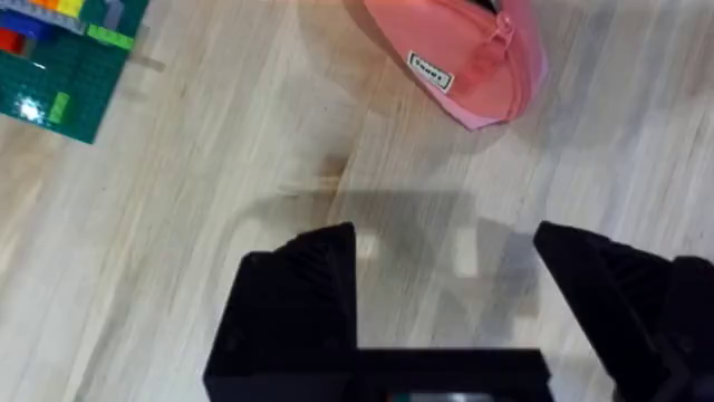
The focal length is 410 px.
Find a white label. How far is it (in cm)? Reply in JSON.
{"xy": [427, 70], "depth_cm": 29.2}
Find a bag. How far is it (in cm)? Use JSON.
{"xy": [466, 44], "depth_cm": 24.8}
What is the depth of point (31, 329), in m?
0.321
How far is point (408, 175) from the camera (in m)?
0.320
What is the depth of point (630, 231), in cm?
31.2
